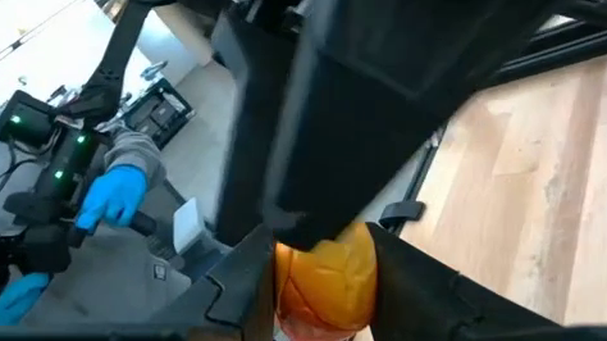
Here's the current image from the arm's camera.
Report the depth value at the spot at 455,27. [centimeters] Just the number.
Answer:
6.5
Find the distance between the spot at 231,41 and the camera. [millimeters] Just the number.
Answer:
140
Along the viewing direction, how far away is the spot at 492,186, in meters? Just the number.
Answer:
0.469
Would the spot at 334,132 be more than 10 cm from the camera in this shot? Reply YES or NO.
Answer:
NO
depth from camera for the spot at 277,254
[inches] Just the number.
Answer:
3.6
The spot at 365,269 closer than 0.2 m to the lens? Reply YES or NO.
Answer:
YES
